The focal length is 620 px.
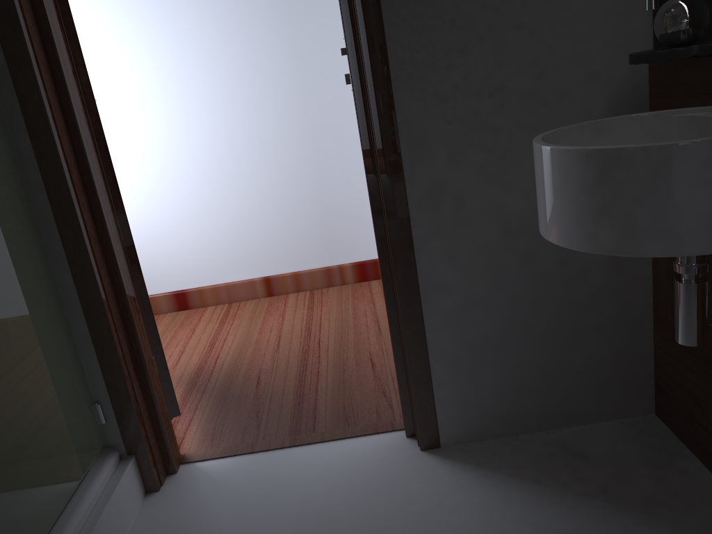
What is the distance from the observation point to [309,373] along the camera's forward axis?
2310 millimetres

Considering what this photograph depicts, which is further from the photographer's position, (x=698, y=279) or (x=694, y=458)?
(x=694, y=458)

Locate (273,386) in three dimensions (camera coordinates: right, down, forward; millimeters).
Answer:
(-301, 436, 2253)

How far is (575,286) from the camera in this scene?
161 centimetres

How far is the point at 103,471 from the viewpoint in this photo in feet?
5.23

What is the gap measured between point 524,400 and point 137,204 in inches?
87.0

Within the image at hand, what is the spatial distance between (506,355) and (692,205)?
86 cm

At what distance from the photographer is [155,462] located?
175cm

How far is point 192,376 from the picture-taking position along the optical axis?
2.44 meters

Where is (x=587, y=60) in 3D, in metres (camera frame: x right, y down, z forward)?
(0.54, -0.49, 1.45)

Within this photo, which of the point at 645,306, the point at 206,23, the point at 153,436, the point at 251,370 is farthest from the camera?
the point at 206,23

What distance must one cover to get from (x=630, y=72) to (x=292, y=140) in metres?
1.86

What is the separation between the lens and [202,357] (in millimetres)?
2610

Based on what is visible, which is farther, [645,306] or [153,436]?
[153,436]

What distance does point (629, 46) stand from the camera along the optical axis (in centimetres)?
144

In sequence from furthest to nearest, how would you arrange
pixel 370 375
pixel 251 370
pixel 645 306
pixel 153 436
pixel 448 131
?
pixel 251 370
pixel 370 375
pixel 153 436
pixel 645 306
pixel 448 131

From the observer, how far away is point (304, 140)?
9.96 ft

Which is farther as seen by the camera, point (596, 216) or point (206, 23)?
point (206, 23)

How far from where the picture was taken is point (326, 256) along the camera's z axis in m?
3.21

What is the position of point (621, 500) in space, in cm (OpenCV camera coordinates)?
(61, 54, 143)

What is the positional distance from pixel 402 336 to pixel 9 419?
3.06 feet

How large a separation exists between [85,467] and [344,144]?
196 cm

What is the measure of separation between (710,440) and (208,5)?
8.59 feet
